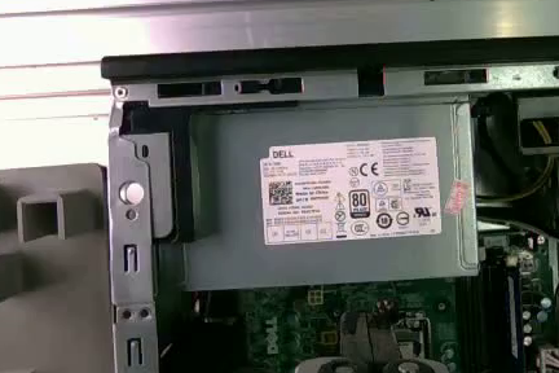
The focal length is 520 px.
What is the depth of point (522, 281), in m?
0.363
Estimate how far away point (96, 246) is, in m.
0.370
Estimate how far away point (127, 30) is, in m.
0.380
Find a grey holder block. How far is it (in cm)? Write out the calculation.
Position in the image: (61, 215)
Edge pixels: (17, 218), (94, 213)
Apparent size = √((94 - 17)² + (218 - 213)²) = 77 px
Physical size ≈ 4.9 cm
Distance from the camera = focal length · physical size / apparent size = 520 · 4.9 / 77 = 33.1 cm
